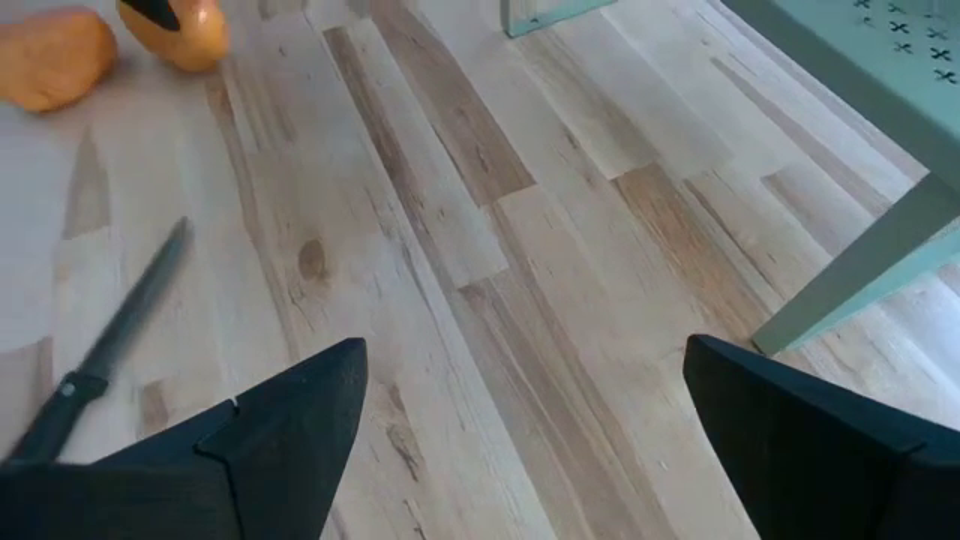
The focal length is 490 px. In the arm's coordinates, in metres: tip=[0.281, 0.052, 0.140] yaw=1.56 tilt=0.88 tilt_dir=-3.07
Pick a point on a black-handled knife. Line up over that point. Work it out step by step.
Black-handled knife: pixel (81, 387)
Going straight down, the gripper lands at: (543, 460)
Gap right in the image ≈ -0.247 m
Gap up in the image ≈ 0.035 m
Image right, in the arm's axes = (cos(yaw), sin(yaw)) = (cos(1.56), sin(1.56)) = (0.011, 1.000)
Image up, in the arm's axes = (-sin(yaw), cos(yaw)) = (-1.000, 0.011)
Move = gap right × image right + gap up × image up = -0.247 × (0.011, 1.000) + 0.035 × (-1.000, 0.011) = (-0.038, -0.247) m
Target = tip + move = (0.281, 0.052) + (-0.038, -0.247) = (0.243, -0.195) m
Distance to move = √((-0.038)² + (-0.247)²) = 0.250 m
Already lined up (within 0.02 m)? 0.250 ≥ 0.02, so no
